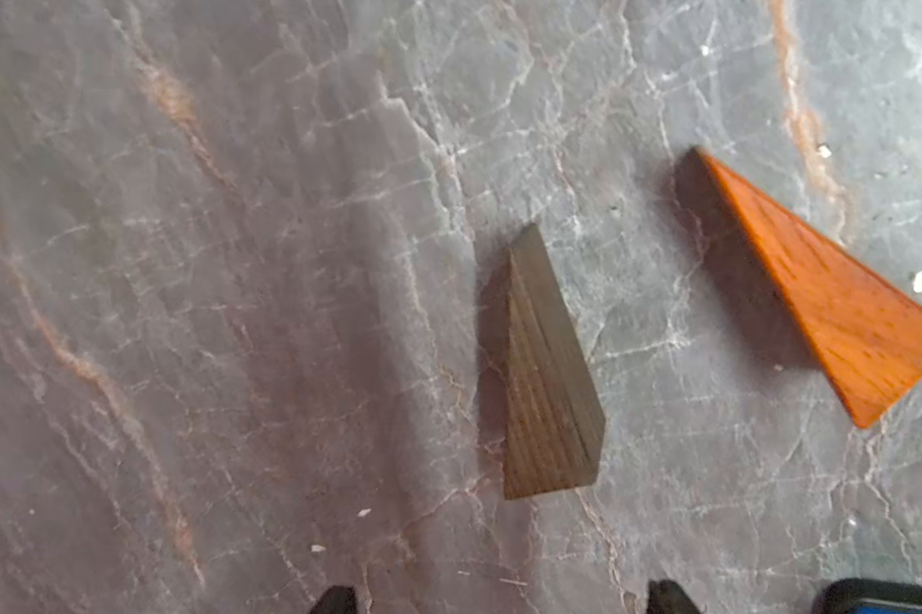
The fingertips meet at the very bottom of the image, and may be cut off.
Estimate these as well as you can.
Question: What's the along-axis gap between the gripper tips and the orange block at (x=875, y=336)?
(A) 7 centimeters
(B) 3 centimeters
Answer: B

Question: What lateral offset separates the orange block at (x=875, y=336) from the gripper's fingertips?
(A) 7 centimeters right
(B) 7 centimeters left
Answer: A

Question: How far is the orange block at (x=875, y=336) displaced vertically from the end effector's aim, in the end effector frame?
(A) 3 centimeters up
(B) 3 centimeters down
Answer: A

